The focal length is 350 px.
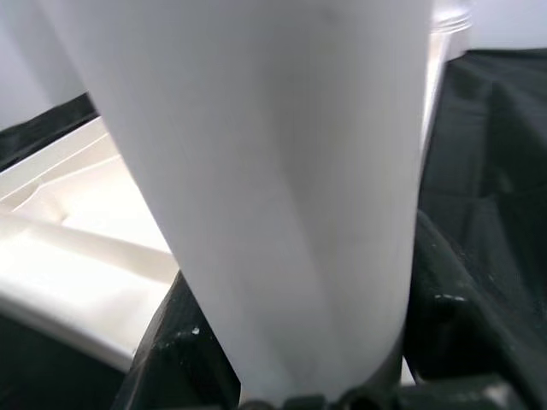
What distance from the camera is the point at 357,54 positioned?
47 mm

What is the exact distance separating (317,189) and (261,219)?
0.033 feet

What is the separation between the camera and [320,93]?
0.156 feet

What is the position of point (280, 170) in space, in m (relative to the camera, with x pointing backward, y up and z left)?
(-0.052, 0.005, -0.001)

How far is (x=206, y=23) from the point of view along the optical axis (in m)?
0.042

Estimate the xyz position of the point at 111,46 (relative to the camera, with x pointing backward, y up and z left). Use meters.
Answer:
(-0.046, 0.021, 0.022)

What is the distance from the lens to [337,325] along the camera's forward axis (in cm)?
5.5

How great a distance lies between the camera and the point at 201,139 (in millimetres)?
51

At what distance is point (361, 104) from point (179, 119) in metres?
0.026

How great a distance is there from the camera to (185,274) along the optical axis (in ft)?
0.189

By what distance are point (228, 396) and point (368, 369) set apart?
26mm

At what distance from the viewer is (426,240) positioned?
66mm

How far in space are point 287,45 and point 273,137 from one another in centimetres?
1.2

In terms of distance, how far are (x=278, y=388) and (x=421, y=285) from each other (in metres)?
0.031

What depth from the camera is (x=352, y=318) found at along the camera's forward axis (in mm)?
55

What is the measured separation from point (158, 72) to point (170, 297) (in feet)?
0.133

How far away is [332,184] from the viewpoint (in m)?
0.054

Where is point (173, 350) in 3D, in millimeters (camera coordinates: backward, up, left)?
(-57, -25, 17)
